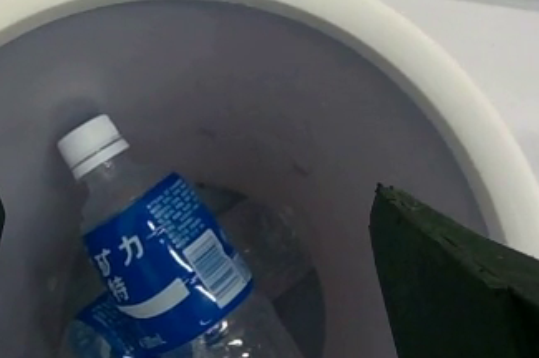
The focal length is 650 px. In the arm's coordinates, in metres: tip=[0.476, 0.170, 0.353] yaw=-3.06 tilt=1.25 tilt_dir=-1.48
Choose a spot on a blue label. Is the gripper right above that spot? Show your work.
Blue label: at (171, 269)
Going straight down, the gripper lands at: (200, 290)
Error right in the image ≈ -0.013 m
Error up in the image ≈ 0.008 m
Image right, in the arm's axes = (cos(yaw), sin(yaw)) = (cos(-3.06), sin(-3.06)) = (-0.997, -0.082)
Image up, in the arm's axes = (-sin(yaw), cos(yaw)) = (0.082, -0.997)
Move = error right × image right + error up × image up = -0.013 × (-0.997, -0.082) + 0.008 × (0.082, -0.997) = (0.014, -0.007) m
Target = tip + move = (0.476, 0.170) + (0.014, -0.007) = (0.490, 0.163) m
Distance to move = √(0.014² + (-0.007)²) = 0.016 m
Lined up (within 0.02 m)? 0.016 < 0.02, so yes
